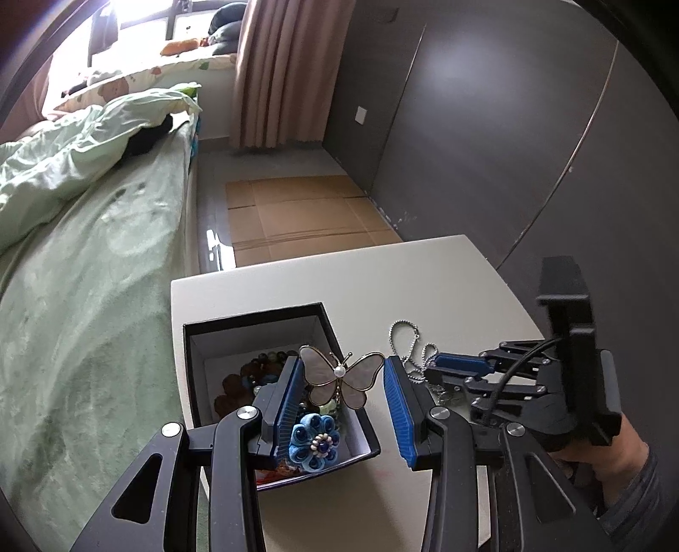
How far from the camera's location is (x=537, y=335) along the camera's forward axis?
0.294m

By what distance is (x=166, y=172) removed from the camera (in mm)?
381

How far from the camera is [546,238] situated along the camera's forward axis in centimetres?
51.6

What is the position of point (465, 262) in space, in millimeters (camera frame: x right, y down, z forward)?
(184, -49, 355)

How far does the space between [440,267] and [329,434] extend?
267 mm

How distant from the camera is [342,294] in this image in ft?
0.899

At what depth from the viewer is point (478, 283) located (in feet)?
1.091

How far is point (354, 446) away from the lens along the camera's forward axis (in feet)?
0.527

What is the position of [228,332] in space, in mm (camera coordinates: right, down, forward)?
(-80, 26, 173)

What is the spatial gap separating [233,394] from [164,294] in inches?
5.88

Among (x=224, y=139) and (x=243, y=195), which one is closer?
(x=243, y=195)

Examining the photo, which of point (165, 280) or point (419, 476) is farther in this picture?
point (165, 280)

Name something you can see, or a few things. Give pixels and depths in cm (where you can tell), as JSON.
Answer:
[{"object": "dark wall", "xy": [510, 127], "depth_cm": 50.3}, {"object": "open black box", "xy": [253, 316], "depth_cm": 17.4}, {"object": "blue fabric flower", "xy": [315, 440], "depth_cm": 13.9}, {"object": "white table", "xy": [382, 271], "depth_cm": 30.7}, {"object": "silver chain", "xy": [402, 334]}, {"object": "grey sleeve", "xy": [636, 504]}]

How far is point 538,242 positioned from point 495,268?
0.176 metres

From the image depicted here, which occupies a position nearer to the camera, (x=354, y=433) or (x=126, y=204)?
(x=354, y=433)

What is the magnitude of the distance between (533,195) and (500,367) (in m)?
0.590

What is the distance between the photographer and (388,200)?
43.22 inches

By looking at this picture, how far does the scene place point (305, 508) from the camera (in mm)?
142
